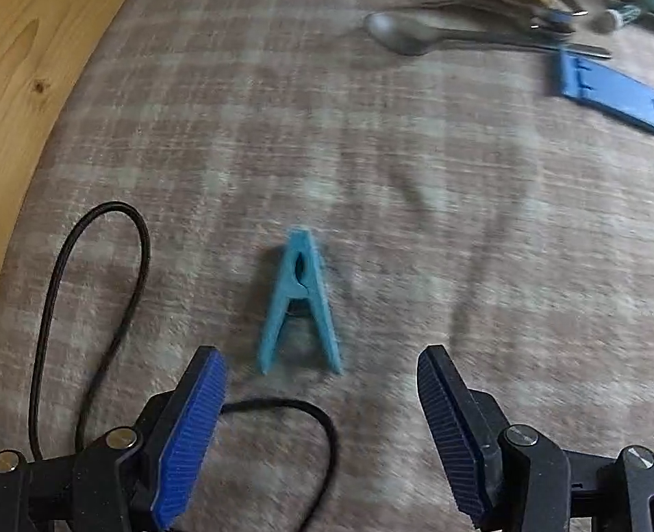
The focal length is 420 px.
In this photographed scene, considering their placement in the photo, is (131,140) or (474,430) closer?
(474,430)

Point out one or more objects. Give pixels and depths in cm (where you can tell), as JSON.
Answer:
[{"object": "metal spoon", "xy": [418, 32], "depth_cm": 24.3}, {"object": "blue flat holder", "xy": [610, 90], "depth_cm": 22.2}, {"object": "black cable", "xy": [145, 260]}, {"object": "light blue clothespin", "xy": [300, 292], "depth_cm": 17.8}]

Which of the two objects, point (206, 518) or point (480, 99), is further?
point (480, 99)

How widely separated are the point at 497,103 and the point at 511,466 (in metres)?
0.214

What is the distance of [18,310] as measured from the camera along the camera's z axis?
7.73 inches

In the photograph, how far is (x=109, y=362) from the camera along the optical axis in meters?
0.187

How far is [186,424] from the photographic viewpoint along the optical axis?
0.289 feet

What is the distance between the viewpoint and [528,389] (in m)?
0.177

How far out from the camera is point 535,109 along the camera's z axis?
22.3 centimetres

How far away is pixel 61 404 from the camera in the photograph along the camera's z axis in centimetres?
18.1

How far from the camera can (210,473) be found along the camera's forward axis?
0.566 feet

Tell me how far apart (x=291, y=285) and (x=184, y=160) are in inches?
4.00

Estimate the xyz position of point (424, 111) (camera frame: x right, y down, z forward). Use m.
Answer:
(0.056, -0.088, 0.224)

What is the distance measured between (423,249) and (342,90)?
0.350 ft

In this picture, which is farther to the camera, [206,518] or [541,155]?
[541,155]

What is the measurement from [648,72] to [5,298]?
1.587ft

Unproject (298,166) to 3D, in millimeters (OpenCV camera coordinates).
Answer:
(-15, -52, 216)

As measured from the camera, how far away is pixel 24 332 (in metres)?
0.193
